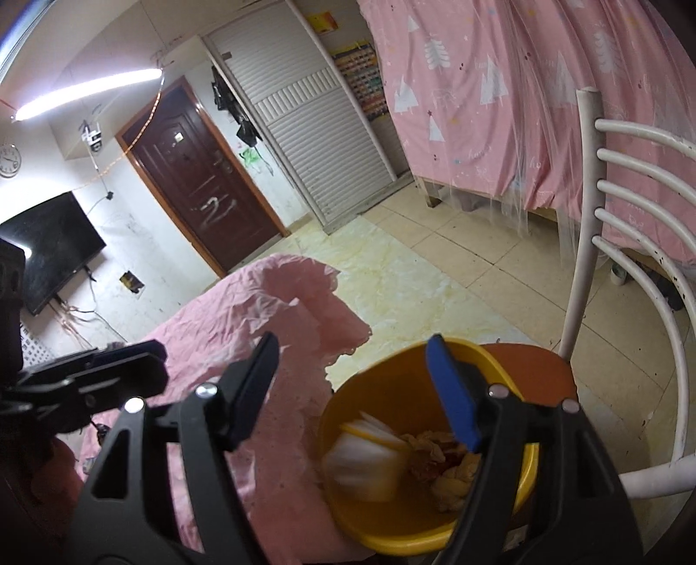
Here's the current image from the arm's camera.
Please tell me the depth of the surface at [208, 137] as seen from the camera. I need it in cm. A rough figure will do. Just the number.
206
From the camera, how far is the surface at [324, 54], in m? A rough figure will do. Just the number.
1.54
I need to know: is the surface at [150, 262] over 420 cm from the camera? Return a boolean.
False
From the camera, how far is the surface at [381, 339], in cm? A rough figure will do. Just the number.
118
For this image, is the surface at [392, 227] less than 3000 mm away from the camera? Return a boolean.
True
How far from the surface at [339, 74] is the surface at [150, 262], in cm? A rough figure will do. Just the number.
230
